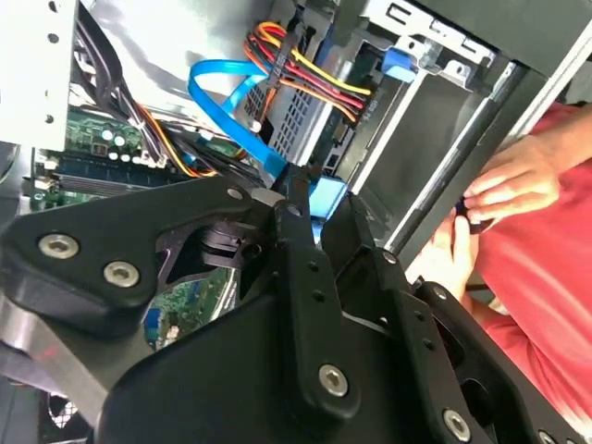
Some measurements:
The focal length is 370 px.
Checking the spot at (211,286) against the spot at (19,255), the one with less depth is the spot at (19,255).
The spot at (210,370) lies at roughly six centimetres from the camera.
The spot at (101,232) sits seven centimetres from the camera.
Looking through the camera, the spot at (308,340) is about seven centimetres away.
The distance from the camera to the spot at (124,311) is six centimetres.
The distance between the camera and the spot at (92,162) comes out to twenty-nine centimetres.
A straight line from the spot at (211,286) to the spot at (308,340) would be thirty-two centimetres long.
